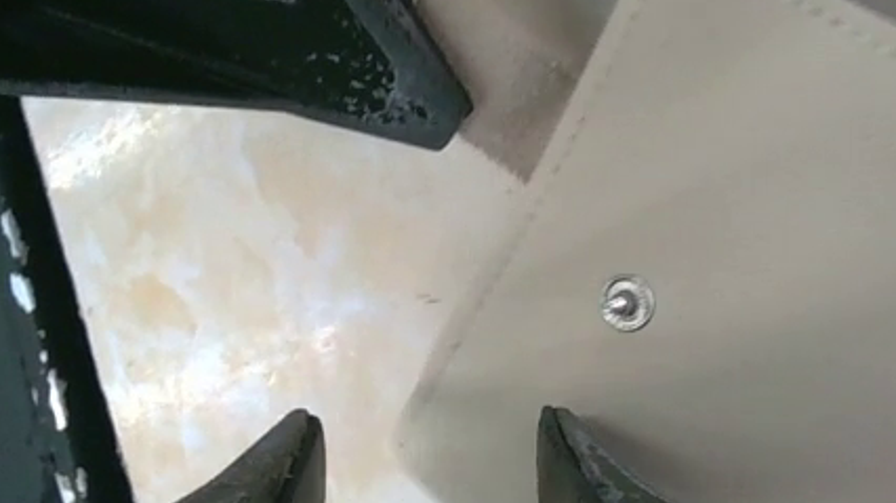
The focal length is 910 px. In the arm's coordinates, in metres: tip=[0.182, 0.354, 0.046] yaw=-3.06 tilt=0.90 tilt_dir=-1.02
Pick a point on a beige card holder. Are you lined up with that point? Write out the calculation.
Beige card holder: at (865, 213)
Where the gripper would land if lowered vertically: (474, 411)
Offset right in the image ≈ 0.063 m
Offset up in the image ≈ 0.035 m
Image right, in the arm's axes = (cos(yaw), sin(yaw)) = (cos(-3.06), sin(-3.06)) = (-0.997, -0.082)
Image up, in the arm's axes = (-sin(yaw), cos(yaw)) = (0.082, -0.997)
Move = offset right * image right + offset up * image up = 0.063 * (-0.997, -0.082) + 0.035 * (0.082, -0.997) = (-0.060, -0.040) m
New position = tip + move = (0.182, 0.354) + (-0.060, -0.040) = (0.122, 0.314) m
Length of the move = sqrt((-0.060)^2 + (-0.040)^2) = 0.072 m
Lined up (within 0.02 m)? 0.072 >= 0.02, so no
